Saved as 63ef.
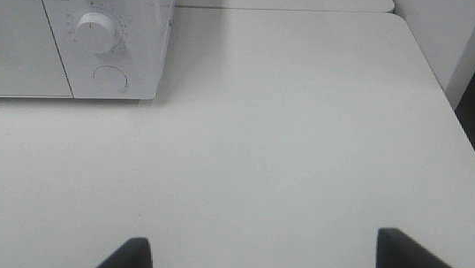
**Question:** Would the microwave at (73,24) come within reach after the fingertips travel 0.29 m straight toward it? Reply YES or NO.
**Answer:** NO

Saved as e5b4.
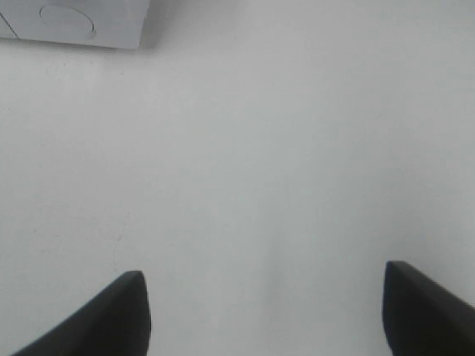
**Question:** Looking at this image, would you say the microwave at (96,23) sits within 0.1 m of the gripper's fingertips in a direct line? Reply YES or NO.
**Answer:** NO

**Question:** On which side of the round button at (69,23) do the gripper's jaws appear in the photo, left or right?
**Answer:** Right

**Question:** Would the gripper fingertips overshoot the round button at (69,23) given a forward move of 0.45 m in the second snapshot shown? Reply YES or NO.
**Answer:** YES

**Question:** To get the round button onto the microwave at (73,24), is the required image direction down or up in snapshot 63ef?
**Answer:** Up

